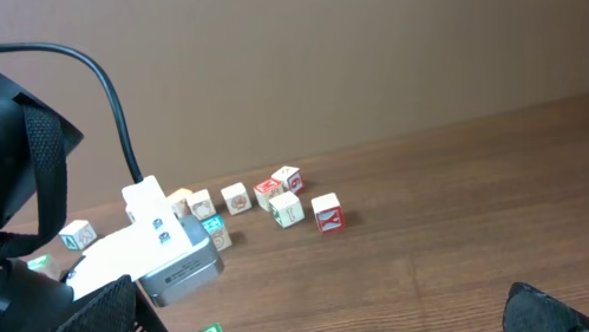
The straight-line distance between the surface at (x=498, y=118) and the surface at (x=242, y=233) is 42.9 cm.
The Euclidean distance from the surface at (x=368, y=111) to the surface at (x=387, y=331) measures 38.3 cm.
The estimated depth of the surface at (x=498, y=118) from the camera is 58.2 cm.
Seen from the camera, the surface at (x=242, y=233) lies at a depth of 48.6 cm.
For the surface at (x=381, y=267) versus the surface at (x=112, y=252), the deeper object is the surface at (x=381, y=267).
